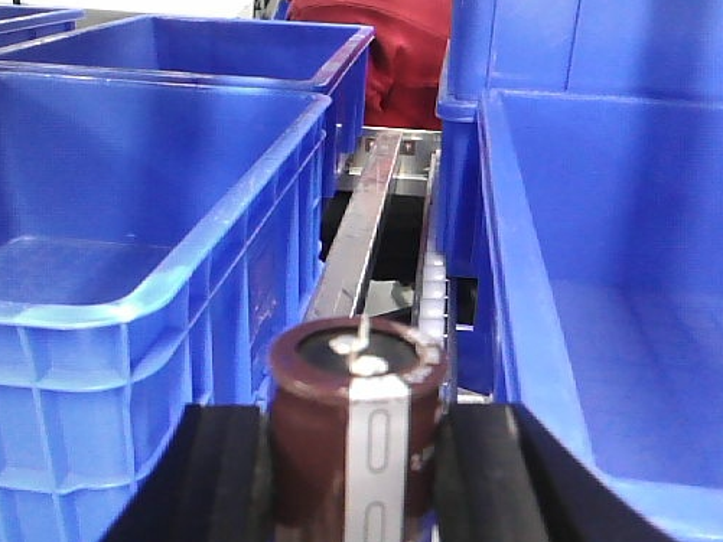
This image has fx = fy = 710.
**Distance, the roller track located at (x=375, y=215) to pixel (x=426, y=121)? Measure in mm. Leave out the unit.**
476

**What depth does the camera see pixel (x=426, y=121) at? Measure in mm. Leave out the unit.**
1176

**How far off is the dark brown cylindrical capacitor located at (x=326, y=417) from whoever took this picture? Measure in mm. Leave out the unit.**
98

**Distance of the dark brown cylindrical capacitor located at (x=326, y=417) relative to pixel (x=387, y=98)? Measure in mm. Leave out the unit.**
1092

